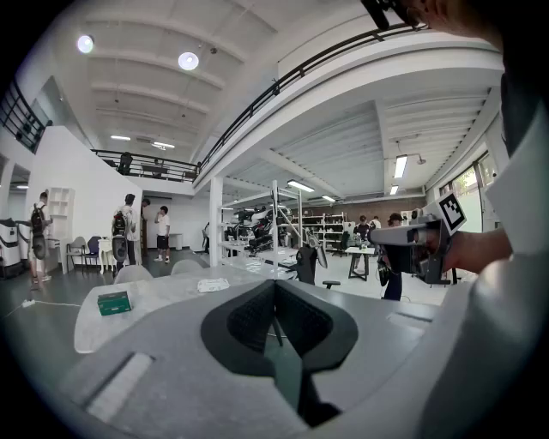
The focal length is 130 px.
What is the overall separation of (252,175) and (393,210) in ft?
19.568

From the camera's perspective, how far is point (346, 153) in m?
2.487

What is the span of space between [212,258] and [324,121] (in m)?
3.695

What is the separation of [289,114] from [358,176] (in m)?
3.330

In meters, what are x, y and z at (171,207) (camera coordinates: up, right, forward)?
(0.428, -4.634, 4.999)

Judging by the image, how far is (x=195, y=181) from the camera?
4485 millimetres

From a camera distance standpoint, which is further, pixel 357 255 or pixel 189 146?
pixel 189 146

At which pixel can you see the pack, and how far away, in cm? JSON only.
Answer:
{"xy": [214, 285], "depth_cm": 73.9}

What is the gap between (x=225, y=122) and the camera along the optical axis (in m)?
4.104

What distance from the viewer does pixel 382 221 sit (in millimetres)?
4800

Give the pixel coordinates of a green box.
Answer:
(112, 303)

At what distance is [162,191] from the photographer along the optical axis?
3970 mm

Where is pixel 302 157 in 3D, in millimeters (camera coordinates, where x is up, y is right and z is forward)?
(1368, 657, 2797)

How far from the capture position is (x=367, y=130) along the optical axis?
1676 mm

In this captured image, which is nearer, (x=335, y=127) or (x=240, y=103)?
(x=335, y=127)

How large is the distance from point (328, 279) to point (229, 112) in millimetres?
6171

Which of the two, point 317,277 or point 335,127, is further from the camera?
point 317,277

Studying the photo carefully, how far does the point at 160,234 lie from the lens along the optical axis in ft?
11.651

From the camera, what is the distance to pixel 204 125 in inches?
200.66
